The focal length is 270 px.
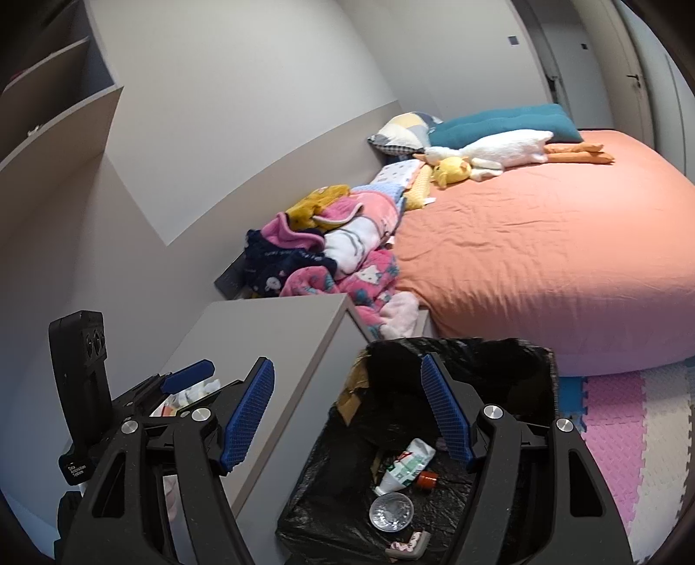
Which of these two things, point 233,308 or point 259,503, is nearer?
point 259,503

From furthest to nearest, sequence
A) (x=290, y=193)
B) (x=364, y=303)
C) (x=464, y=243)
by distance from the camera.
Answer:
(x=290, y=193)
(x=464, y=243)
(x=364, y=303)

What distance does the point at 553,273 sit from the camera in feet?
1.90

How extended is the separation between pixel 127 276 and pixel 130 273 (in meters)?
0.01

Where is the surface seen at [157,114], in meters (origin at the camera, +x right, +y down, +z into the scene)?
(-0.591, -0.552, 0.520)

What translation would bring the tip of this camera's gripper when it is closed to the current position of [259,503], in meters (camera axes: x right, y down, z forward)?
(-0.118, 0.242, 0.126)

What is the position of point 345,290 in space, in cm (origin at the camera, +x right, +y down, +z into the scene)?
(-0.9, -0.6, 73.6)

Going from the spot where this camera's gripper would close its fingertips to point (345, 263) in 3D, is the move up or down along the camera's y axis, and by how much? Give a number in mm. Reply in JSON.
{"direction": "up", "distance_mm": 124}

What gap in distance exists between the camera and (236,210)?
0.80m

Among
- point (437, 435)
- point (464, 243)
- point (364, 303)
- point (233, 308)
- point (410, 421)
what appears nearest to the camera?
point (437, 435)

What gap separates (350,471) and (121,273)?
0.69m

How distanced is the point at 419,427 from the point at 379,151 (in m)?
1.75

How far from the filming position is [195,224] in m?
0.68

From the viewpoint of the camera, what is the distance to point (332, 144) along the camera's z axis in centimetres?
124.9

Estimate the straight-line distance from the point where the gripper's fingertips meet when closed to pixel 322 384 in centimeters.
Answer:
27.5

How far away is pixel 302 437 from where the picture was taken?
338 mm

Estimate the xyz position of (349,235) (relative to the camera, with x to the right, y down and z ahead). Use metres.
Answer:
(0.003, -0.183, 0.834)

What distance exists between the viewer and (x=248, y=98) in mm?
807

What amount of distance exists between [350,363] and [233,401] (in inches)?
14.55

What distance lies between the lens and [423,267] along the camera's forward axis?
2.768 feet

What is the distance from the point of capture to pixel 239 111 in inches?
30.67

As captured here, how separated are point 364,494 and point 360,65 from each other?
257.2 cm

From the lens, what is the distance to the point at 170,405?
1.406 feet

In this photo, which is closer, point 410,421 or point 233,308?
point 410,421

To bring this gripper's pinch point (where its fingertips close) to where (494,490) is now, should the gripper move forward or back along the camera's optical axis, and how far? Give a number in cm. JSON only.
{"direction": "back", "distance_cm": 8.5}

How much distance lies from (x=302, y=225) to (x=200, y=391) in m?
0.58

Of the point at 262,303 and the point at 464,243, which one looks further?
the point at 464,243
